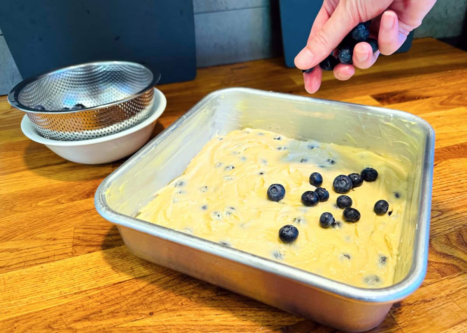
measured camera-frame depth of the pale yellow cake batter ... 43 centimetres
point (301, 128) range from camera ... 53 centimetres
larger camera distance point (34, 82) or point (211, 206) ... point (34, 82)
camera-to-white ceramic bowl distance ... 48 centimetres
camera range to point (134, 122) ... 50 centimetres
